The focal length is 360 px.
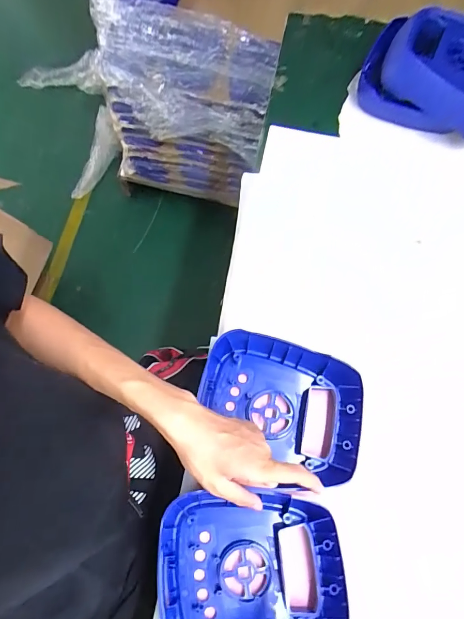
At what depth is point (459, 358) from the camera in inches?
26.66

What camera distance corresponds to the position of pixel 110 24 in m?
1.09

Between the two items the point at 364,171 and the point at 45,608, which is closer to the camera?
the point at 45,608

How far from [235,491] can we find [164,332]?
1.55 metres

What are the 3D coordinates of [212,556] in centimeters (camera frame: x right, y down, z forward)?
(-2.1, 26.1, 34.6)

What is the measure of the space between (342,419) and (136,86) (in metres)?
1.10

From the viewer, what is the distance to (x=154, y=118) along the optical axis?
1.17 meters

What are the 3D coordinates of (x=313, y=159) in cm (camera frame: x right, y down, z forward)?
(13.4, -23.9, 64.2)

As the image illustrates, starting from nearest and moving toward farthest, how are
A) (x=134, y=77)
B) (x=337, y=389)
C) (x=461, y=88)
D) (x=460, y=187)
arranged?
1. (x=337, y=389)
2. (x=461, y=88)
3. (x=460, y=187)
4. (x=134, y=77)

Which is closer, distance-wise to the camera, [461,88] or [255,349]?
[255,349]

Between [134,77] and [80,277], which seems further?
[80,277]

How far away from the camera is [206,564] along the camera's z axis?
1.125 feet

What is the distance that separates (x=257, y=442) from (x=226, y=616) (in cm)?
18.6

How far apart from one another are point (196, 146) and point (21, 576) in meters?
1.23

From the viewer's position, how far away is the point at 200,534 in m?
0.35

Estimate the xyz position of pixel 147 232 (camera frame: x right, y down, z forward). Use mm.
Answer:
(-365, -310, 1601)

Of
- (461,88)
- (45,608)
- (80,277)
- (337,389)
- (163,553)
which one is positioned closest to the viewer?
(45,608)

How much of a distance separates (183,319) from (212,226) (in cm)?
50.6

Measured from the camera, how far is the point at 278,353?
433 mm

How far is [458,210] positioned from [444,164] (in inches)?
3.12

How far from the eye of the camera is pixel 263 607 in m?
0.33

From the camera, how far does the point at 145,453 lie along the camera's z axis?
501mm

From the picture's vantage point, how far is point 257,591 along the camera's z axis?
0.34 meters
